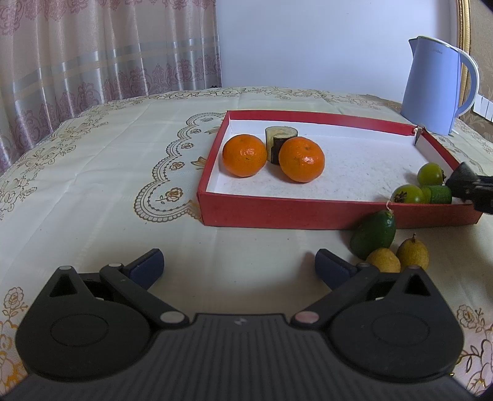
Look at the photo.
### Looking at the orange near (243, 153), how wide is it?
44 mm

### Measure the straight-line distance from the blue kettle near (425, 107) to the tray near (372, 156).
317 mm

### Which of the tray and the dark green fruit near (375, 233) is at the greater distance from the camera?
The tray

